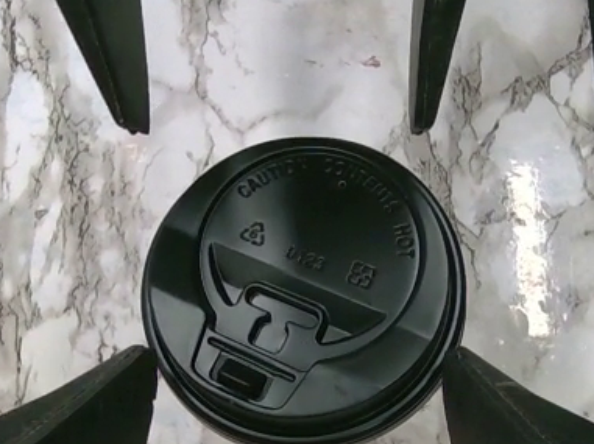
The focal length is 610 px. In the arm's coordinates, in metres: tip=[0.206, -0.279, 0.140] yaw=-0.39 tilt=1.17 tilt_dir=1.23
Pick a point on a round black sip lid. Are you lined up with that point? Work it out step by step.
Round black sip lid: at (304, 281)
Spot straight below the gripper: (297, 364)
Error right in the image ~ 0.002 m
Error up in the image ~ 0.021 m
Image right, in the arm's axes = (cos(yaw), sin(yaw)) = (cos(-0.39), sin(-0.39)) = (0.925, -0.380)
Image up, in the arm's axes = (-sin(yaw), cos(yaw)) = (0.380, 0.925)
Move = error right * image right + error up * image up = 0.002 * (0.925, -0.380) + 0.021 * (0.380, 0.925) = (0.010, 0.019) m
New position = tip + move = (0.206, -0.279) + (0.010, 0.019) = (0.216, -0.260) m
Length of the move = sqrt(0.010**2 + 0.019**2) = 0.021 m
Lined up (within 0.02 m)? 0.021 >= 0.02, so no
